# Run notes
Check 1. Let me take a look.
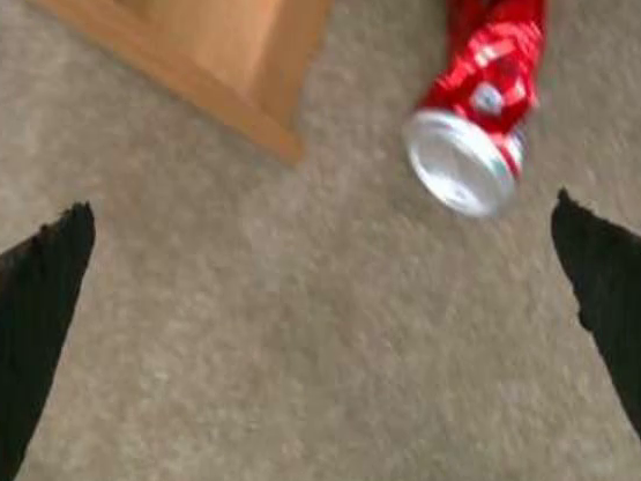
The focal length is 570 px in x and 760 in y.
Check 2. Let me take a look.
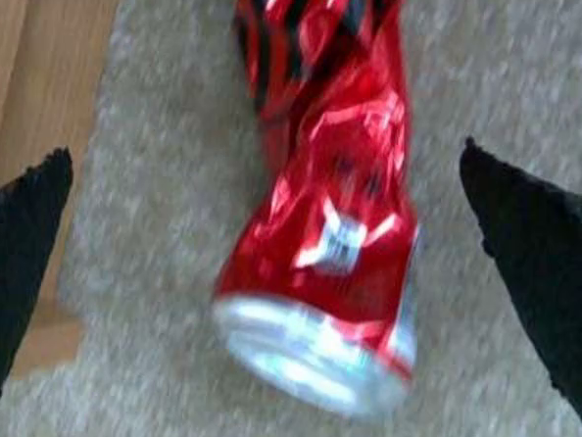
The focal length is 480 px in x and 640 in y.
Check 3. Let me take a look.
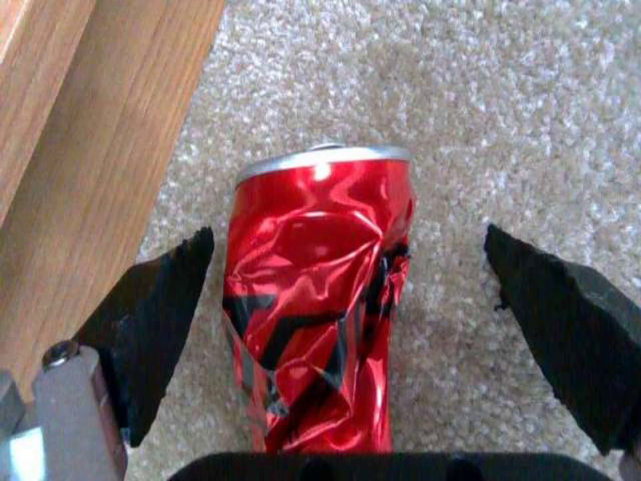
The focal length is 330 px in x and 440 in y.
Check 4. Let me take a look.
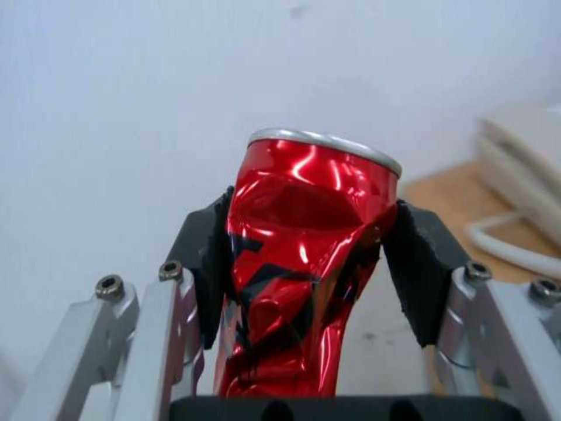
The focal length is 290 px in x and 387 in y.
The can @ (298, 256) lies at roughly 9.5cm from the camera.
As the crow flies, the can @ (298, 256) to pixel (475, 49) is 52.1cm.
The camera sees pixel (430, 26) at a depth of 45.7cm.
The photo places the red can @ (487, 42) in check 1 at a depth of 27.1cm.
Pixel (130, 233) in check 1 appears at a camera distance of 37.1cm.
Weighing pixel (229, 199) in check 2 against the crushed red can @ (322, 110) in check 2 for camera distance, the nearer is the crushed red can @ (322, 110) in check 2.
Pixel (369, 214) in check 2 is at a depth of 13.3cm.
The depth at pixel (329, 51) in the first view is 33.6cm.
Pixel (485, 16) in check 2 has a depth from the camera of 16.5cm.
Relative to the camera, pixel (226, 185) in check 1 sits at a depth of 35.1cm.
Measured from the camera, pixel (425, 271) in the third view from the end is 16.5cm away.
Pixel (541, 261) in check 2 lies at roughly 10.1cm from the camera.
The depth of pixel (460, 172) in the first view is 27.9cm.
